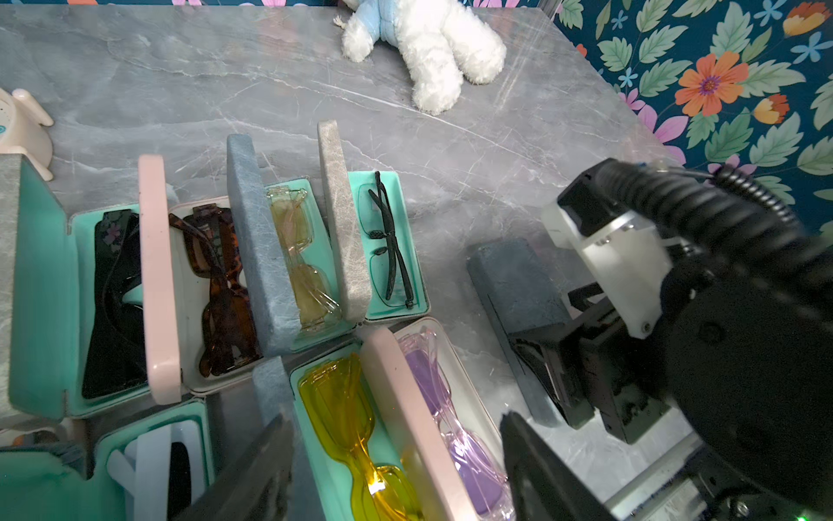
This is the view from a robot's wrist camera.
The sideways and vertical offset from the gripper's axis to the open cases @ [279, 252] is 0.09 m to the left and 0.00 m up.
Looking through the camera, the open cases @ [279, 252] is about 0.20 m away.
